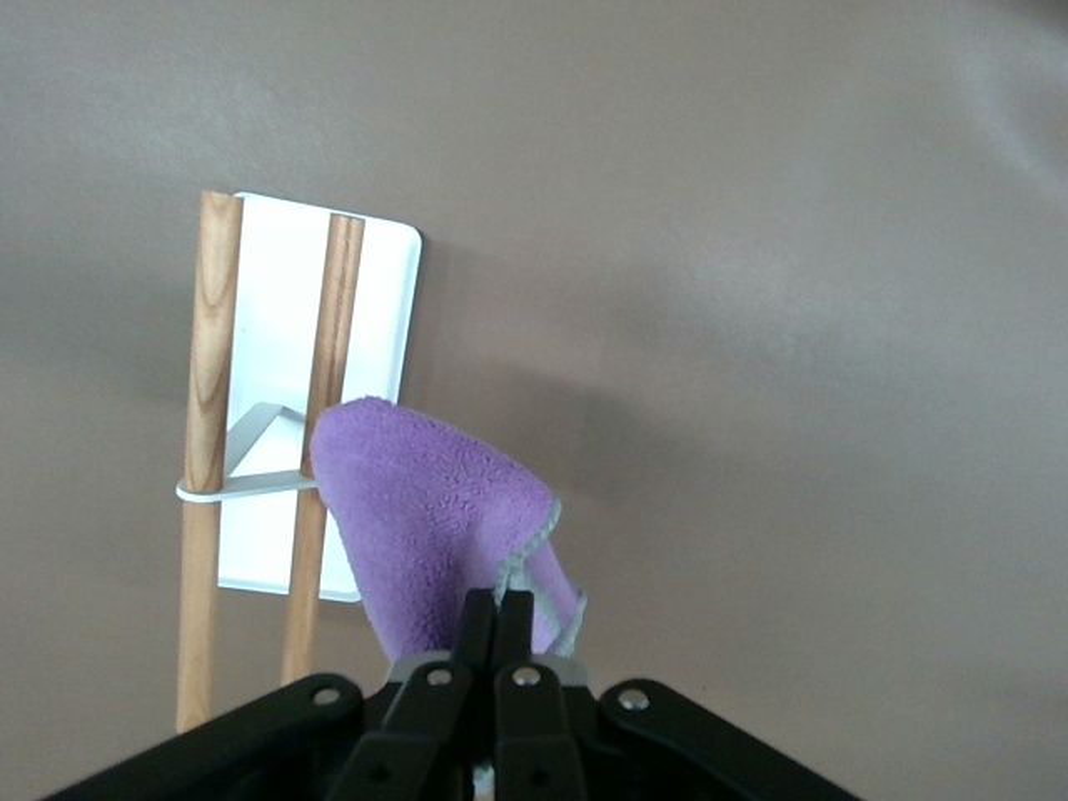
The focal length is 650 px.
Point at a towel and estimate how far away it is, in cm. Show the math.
Position in the image: (431, 519)
Endpoints: (348, 557), (558, 502)
Apparent size = sqrt((558 - 348)**2 + (557 - 502)**2) = 217 px
Actual size ~ 6.0 cm
Distance from the camera = focal length * actual size / apparent size = 650 * 6.0 / 217 = 18.0 cm
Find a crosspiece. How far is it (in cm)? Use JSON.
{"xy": [252, 484], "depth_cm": 27.7}
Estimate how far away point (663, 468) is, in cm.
42.9
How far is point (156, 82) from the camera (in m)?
0.33
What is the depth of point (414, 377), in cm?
39.2
